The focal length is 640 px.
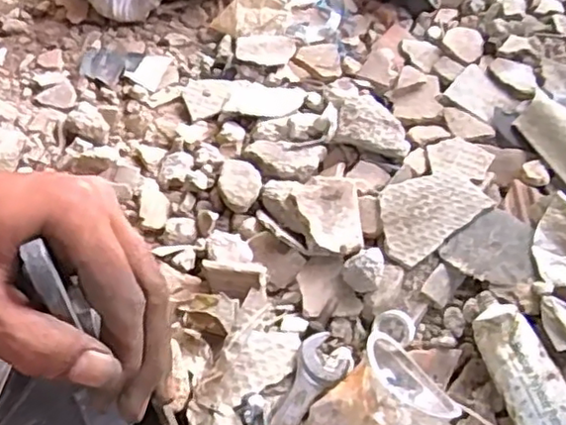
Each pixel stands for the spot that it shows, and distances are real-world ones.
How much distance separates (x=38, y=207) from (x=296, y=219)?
0.854 feet

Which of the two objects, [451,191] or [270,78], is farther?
[270,78]

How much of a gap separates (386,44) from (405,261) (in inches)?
8.73

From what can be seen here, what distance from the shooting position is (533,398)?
397 millimetres

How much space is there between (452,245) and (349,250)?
0.077m

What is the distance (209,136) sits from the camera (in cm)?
54.4

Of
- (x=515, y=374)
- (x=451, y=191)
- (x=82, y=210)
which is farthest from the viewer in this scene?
(x=451, y=191)

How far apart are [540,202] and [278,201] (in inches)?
7.78

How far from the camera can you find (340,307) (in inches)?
17.94

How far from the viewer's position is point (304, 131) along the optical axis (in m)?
0.518

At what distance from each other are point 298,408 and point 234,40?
33.2cm

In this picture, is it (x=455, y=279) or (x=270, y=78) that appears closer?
(x=455, y=279)

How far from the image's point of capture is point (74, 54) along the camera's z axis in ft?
1.873

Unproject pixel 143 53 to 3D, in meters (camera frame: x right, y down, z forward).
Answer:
(-0.128, -0.147, 0.582)

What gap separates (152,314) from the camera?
262 mm

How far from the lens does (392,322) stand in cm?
44.1

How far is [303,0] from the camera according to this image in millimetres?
595

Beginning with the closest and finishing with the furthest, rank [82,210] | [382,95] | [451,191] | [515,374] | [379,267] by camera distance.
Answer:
[82,210], [515,374], [379,267], [451,191], [382,95]

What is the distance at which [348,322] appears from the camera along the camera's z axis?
1.493 ft

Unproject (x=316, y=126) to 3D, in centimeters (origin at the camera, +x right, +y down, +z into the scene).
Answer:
(2.7, -7.0, 51.6)

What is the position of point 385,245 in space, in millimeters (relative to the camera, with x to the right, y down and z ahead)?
(76, 24, 474)

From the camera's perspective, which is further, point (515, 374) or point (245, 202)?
point (245, 202)

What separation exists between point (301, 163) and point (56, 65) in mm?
243
